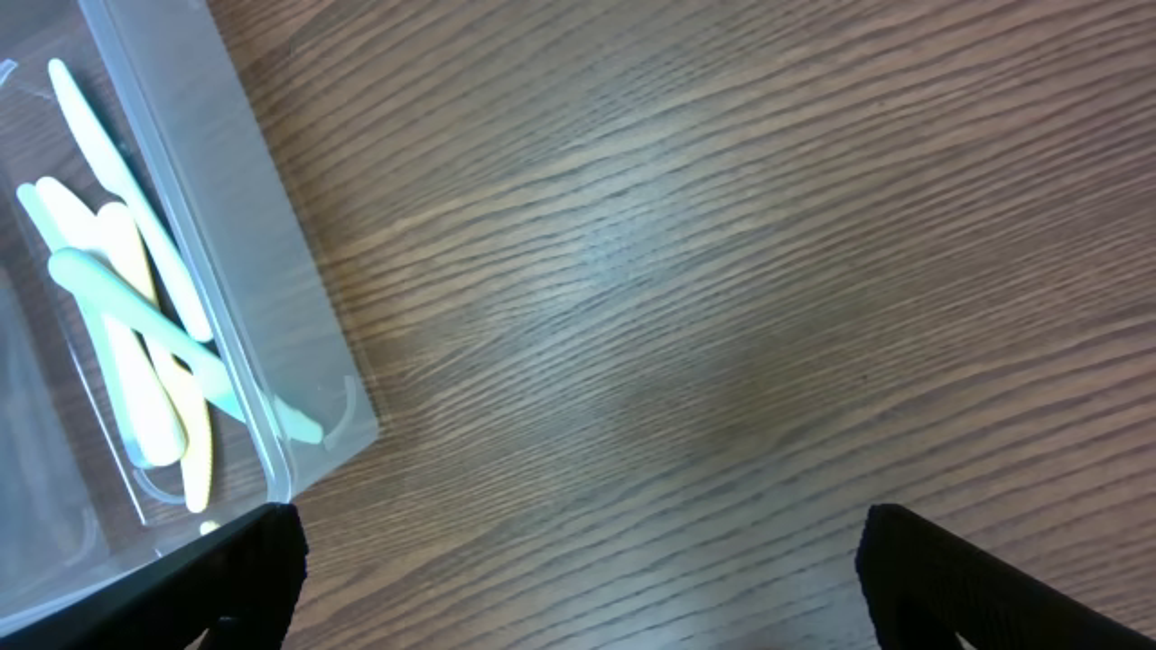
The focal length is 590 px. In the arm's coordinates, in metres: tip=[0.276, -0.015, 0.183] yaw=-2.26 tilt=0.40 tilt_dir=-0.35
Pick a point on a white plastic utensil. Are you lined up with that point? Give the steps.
White plastic utensil: at (94, 141)
Going straight down, the gripper lands at: (628, 373)
Gap right in the picture ≈ -0.296 m
Gap up in the picture ≈ 0.120 m
Picture right, in the arm's axes = (cos(yaw), sin(yaw)) = (cos(-2.26), sin(-2.26)) = (-0.636, -0.772)
Picture up, in the arm's axes = (-sin(yaw), cos(yaw)) = (0.772, -0.636)
Move = gap right * picture right + gap up * picture up = -0.296 * (-0.636, -0.772) + 0.120 * (0.772, -0.636) = (0.281, 0.152) m
Target = tip + move = (0.276, -0.015) + (0.281, 0.152) = (0.557, 0.137) m
Distance to move = sqrt(0.281^2 + 0.152^2) = 0.319 m
Lined up (within 0.02 m)? 0.319 >= 0.02, so no
